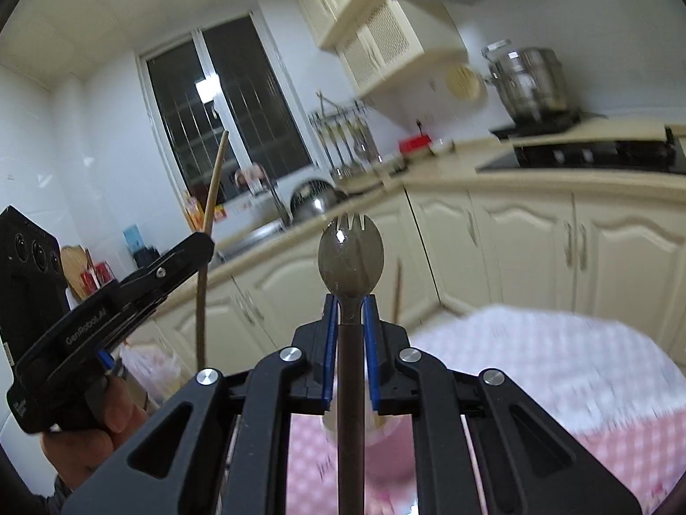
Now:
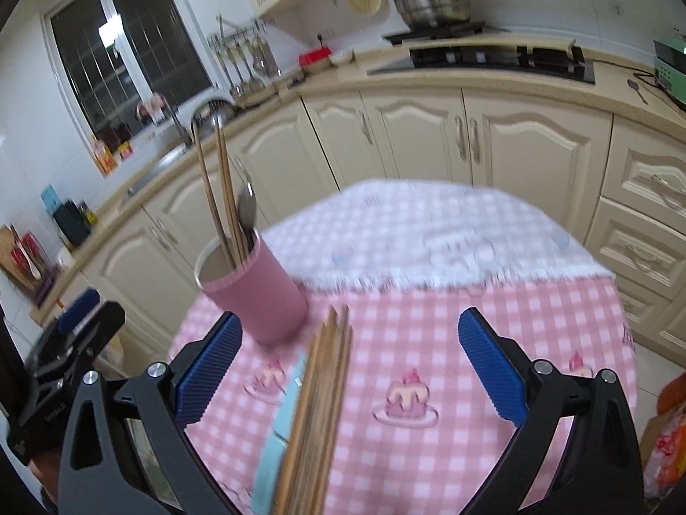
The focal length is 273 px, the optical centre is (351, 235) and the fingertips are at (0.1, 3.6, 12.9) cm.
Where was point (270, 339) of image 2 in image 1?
[380, 475]
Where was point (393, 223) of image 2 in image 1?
[522, 362]
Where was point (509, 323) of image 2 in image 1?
[615, 463]
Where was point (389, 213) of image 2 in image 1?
[517, 348]
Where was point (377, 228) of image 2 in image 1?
[506, 365]
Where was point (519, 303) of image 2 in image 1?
[627, 444]
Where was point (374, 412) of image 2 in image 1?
out of view
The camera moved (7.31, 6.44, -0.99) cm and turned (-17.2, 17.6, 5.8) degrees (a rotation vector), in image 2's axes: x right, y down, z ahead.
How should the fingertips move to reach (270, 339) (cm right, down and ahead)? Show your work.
In image 1: (380, 475)
Lens distortion: too large to triangulate
Depth by eye: about 27.5 cm
Right of the camera: about -8.9 cm
Down from the camera: about 11.5 cm
From the fingertips = (right, down, depth) - fingertips = (-8.9, 11.5, 27.5) - (0.1, 3.6, 12.9) = (-9.0, 7.9, 14.6) cm
Between the fingers? no
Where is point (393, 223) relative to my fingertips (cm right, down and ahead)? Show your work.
In image 1: (522, 362)
Lens distortion: too large to triangulate
Depth by eye: about 36.0 cm
Right of the camera = (x - centre x) * depth / focal length = (393 - 351) * 36.0 / 273 = 5.5 cm
Down from the camera = (y - centre y) * depth / focal length = (223 - 235) * 36.0 / 273 = -1.6 cm
From the fingertips = (right, down, depth) - fingertips = (5.5, -1.6, 36.0) - (0.1, 3.6, 12.9) = (5.4, -5.2, 23.1) cm
Between the fingers? no
